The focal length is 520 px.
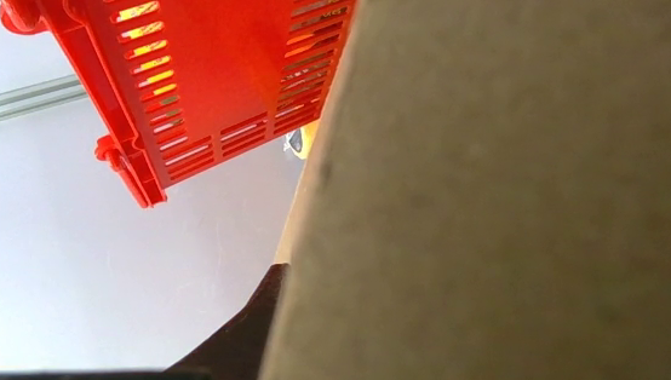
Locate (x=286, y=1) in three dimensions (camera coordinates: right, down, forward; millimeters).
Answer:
(-28, -106, 297)

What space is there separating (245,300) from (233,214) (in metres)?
0.140

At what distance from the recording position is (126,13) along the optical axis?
25.1 cm

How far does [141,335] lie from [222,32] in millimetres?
609

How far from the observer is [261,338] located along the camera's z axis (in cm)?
8.9

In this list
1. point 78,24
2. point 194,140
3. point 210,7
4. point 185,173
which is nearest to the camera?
point 78,24

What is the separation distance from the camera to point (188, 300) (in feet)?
2.582

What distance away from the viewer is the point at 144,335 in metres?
0.762

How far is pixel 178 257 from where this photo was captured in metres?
0.802

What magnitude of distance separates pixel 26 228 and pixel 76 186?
0.099m

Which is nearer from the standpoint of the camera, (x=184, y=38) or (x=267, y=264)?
(x=184, y=38)

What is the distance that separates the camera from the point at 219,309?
79.2 cm

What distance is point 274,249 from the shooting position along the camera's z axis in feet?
2.727

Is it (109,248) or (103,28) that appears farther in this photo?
(109,248)

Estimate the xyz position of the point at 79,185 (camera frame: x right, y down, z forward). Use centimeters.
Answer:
(-41.0, -0.7, 80.3)

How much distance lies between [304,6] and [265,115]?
129 mm

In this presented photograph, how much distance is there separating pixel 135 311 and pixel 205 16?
2.026 ft

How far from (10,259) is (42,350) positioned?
14.9cm

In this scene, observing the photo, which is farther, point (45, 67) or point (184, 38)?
point (45, 67)

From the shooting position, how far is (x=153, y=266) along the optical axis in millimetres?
791

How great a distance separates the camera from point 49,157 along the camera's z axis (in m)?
0.806

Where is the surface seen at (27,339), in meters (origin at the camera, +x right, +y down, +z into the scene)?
(-0.461, 0.223, 0.730)

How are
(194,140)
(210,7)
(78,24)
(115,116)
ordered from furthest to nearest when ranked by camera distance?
(194,140), (115,116), (210,7), (78,24)
